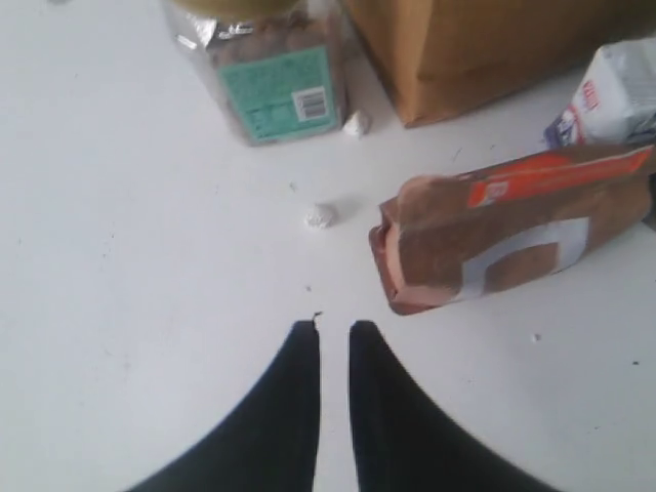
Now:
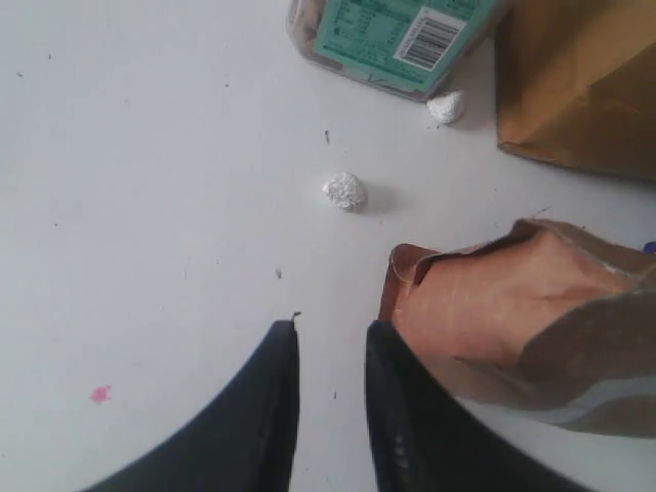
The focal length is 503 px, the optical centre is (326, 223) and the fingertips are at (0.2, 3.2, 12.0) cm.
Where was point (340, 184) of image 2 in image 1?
[313, 214]
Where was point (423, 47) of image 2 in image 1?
[312, 107]
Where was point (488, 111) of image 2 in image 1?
[388, 109]
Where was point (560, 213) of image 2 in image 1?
[469, 149]
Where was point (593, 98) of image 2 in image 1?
[425, 81]
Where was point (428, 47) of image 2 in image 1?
[315, 106]
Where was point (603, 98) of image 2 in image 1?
[430, 77]
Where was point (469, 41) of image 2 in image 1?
[334, 90]
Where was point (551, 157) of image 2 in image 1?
[442, 116]
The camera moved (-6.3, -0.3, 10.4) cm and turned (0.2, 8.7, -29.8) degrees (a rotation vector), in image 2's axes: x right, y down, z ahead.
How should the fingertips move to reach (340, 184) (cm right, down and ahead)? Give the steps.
Same point in image 1: (313, 214)
Lens distortion: small
Corrected for the turn = (313, 214) rotated by (-0.2, -8.7, 29.8) degrees = (245, 191)
Shift in x = 245 - 340 = -95 px
Pixels from centre = 245 - 326 = -81 px
Depth = (focal length × move right - pixels from centre × move ahead) / shift = (503 × (-6.3) - (-81) × 10.4) / (-95) = (-3168.9 - (-842.4)) / (-95) = -2326.5 / (-95) = 24.5 cm
Right of the camera = (x - centre x) × depth / focal length = (340 - 326) × 24.5 / 503 = 0.7 cm
Down from the camera = (y - centre y) × depth / focal length = (184 - 223) × 24.5 / 503 = -1.9 cm
Offset = (right, down, depth) - fingertips = (0.7, -1.9, 24.5) - (0.2, 3.2, 12.0) = (0.5, -5.1, 12.5) cm
Is that point where the fingertips would close? no
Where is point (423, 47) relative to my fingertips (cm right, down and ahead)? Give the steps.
Same point in image 1: (312, 107)
Lens distortion: small
Corrected for the turn = (312, 107) rotated by (-0.2, -8.7, 29.8) degrees = (298, 97)
Shift in x = 298 - 423 = -125 px
Pixels from centre = 298 - 326 = -28 px
Depth = (focal length × move right - pixels from centre × move ahead) / shift = (503 × (-6.3) - (-28) × 10.4) / (-125) = (-3168.9 - (-291.2)) / (-125) = -2877.7 / (-125) = 23.0 cm
Right of the camera = (x - centre x) × depth / focal length = (423 - 326) × 23.0 / 503 = 4.4 cm
Down from the camera = (y - centre y) × depth / focal length = (47 - 223) × 23.0 / 503 = -8.0 cm
Offset = (right, down, depth) - fingertips = (4.4, -8.0, 23.0) - (0.2, 3.2, 12.0) = (4.2, -11.2, 11.0) cm
Is that point where the fingertips would close? no
